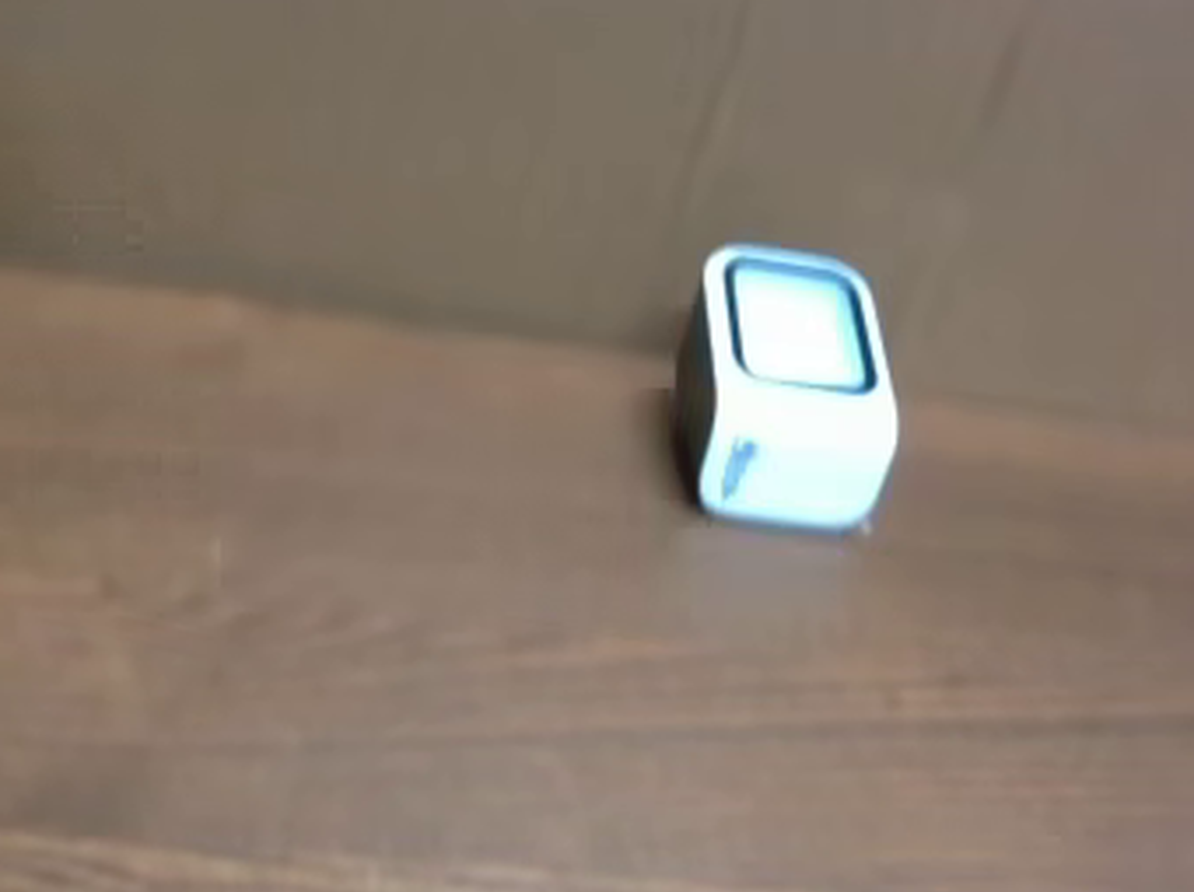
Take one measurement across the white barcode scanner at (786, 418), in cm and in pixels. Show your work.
Actual size ≈ 13.8 cm
Opposite edges: (786, 253), (786, 522)
Size in pixels = 522 - 253 = 269 px
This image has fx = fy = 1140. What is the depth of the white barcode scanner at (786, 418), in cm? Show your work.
Distance from the camera = focal length × actual size / size in pixels = 1140 × 13.8 / 269 = 58.5 cm
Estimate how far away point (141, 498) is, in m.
0.490
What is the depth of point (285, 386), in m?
0.578
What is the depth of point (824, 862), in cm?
39.5
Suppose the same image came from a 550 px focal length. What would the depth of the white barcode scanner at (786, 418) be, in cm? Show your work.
Distance from the camera = focal length × actual size / size in pixels = 550 × 13.8 / 269 = 28.2 cm
